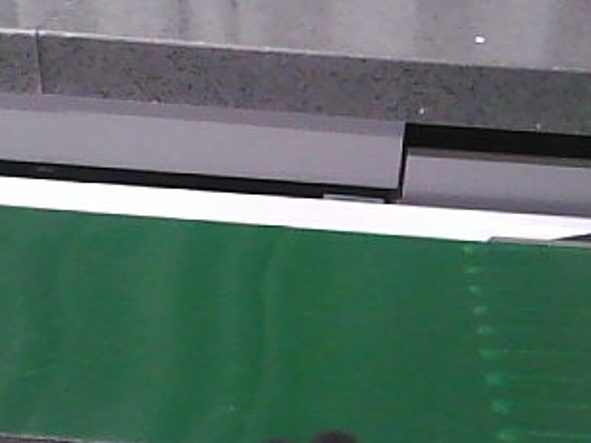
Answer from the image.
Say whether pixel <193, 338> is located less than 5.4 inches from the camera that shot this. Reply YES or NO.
NO
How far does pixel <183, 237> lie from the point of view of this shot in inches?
15.7
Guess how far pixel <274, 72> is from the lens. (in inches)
22.3
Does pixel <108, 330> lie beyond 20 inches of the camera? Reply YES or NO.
NO
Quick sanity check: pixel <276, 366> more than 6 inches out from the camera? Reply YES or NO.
YES
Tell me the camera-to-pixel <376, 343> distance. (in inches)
13.1
